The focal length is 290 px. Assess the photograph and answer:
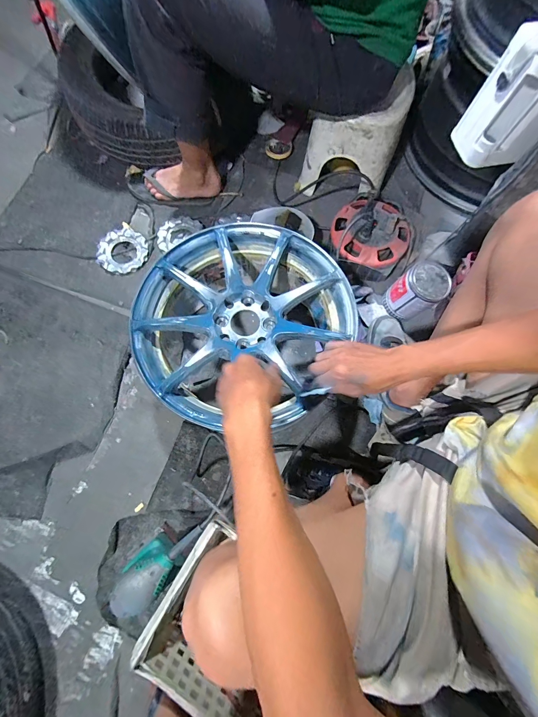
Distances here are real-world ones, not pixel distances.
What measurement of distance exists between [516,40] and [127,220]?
90.3 centimetres

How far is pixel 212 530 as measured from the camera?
51.7 centimetres

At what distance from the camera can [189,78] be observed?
57.3 cm

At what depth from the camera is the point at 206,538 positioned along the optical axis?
51.4 centimetres

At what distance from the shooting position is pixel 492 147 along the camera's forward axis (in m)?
0.516

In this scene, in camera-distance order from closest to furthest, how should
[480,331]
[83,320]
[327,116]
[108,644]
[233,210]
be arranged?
1. [480,331]
2. [108,644]
3. [327,116]
4. [83,320]
5. [233,210]

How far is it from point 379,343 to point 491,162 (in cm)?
39.4

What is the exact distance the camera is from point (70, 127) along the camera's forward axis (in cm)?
95.0

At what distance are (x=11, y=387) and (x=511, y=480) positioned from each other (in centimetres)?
97.8

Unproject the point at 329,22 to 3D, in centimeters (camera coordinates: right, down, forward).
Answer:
(10.4, -57.3, 50.1)

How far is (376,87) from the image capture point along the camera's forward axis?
60.1 centimetres

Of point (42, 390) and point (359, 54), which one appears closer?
point (359, 54)

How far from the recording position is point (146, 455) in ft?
2.263

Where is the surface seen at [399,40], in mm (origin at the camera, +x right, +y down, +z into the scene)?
(239, -581, 537)

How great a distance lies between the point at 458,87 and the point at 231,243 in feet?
2.172

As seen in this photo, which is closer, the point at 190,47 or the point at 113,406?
the point at 190,47

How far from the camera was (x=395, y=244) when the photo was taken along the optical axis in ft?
2.443

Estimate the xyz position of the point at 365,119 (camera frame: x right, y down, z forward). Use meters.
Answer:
(0.222, -0.549, 0.675)

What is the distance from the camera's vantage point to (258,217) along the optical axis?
0.762 meters

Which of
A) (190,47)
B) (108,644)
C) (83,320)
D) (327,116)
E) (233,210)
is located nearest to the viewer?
(190,47)

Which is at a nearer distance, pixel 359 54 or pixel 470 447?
pixel 470 447

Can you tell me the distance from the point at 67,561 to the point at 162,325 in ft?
1.848

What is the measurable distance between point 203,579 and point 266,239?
23.53 inches
